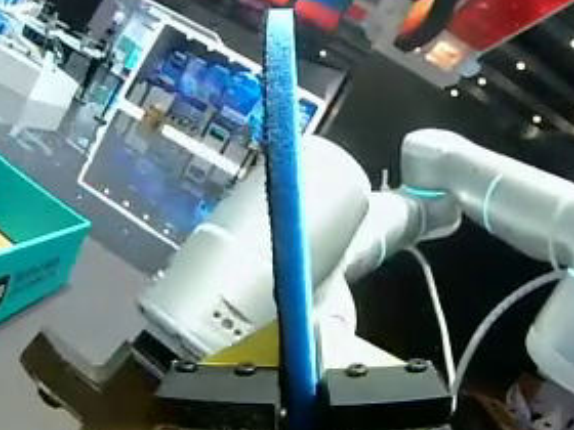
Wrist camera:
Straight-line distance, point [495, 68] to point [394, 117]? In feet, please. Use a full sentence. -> The Euclidean distance from point [495, 68] to point [394, 117] measures 17.2 ft.
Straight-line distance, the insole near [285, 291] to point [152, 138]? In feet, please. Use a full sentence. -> The Euclidean distance from the insole near [285, 291] to point [152, 138] measures 19.7 ft.
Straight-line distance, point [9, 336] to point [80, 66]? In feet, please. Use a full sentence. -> The Euclidean distance from point [9, 336] to point [80, 66] measures 19.1 ft.
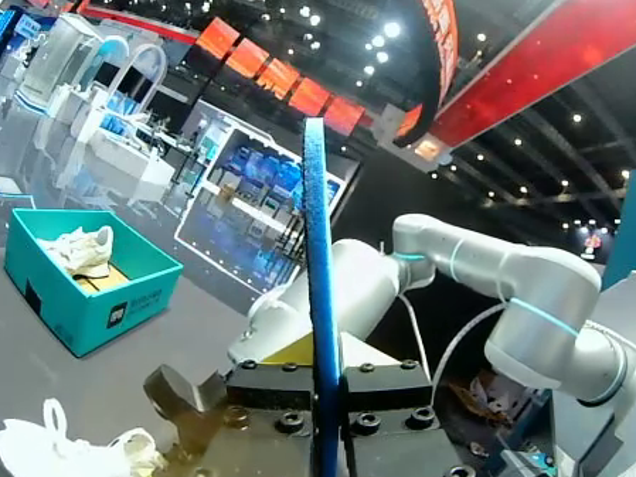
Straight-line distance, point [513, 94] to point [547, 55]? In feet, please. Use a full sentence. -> The Euclidean distance from point [513, 94] to point [547, 55] measures 3.5 ft.
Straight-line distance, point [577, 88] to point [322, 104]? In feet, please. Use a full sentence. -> The Euclidean distance from point [577, 88] to point [322, 104] measures 17.3 ft.
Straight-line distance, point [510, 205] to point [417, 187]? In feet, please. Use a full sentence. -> The Euclidean distance from point [510, 205] to point [417, 187] measures 18.9 ft.
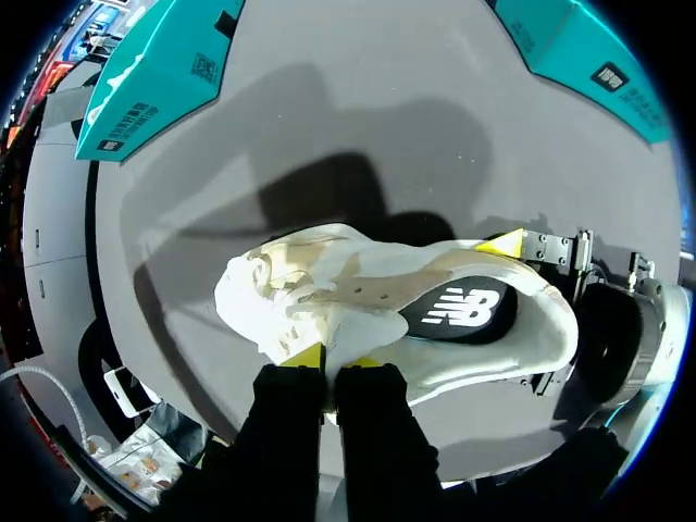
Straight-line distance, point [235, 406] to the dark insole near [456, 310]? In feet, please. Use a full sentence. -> The Euclidean distance from point [235, 406] to the dark insole near [456, 310] measures 1.2 ft.
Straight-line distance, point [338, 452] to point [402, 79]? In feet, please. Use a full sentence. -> The Euclidean distance from point [338, 452] to point [402, 79] measures 1.6 ft.
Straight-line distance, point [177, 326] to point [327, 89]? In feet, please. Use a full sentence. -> The Euclidean distance from point [177, 326] to point [327, 89] measures 1.3 ft.
